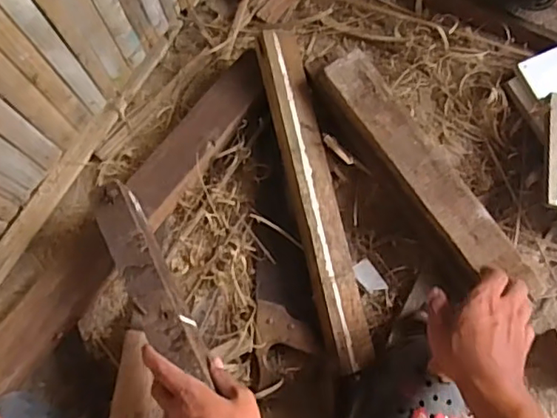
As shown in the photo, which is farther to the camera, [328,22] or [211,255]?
[328,22]

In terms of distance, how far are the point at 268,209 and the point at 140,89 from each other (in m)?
0.257

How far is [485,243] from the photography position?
0.658 metres

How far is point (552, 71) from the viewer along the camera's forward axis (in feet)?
2.368

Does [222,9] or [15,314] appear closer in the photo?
[15,314]

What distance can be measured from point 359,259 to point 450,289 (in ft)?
0.387

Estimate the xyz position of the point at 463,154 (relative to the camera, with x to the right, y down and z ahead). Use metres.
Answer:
(0.250, -0.075, 0.746)

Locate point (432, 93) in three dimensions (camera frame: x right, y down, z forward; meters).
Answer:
(0.214, -0.161, 0.760)

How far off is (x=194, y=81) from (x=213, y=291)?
297mm

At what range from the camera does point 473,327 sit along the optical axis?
51.3 centimetres

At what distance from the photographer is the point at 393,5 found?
81.1 centimetres

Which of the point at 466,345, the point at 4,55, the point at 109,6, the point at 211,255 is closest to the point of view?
the point at 466,345

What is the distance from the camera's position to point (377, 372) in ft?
2.199

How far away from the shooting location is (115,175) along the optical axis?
0.743 metres

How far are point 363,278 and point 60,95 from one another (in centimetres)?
44.4

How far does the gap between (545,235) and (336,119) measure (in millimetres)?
310

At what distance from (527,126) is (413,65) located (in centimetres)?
17.0

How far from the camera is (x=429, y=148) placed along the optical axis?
675mm

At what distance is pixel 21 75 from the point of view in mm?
601

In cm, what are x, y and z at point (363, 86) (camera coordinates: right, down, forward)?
(10.7, -15.4, 68.6)

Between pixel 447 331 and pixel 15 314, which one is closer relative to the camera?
pixel 447 331

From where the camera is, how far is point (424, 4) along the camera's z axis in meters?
0.803

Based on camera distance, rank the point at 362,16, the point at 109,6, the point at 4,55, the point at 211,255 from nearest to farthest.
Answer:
the point at 4,55 → the point at 109,6 → the point at 211,255 → the point at 362,16
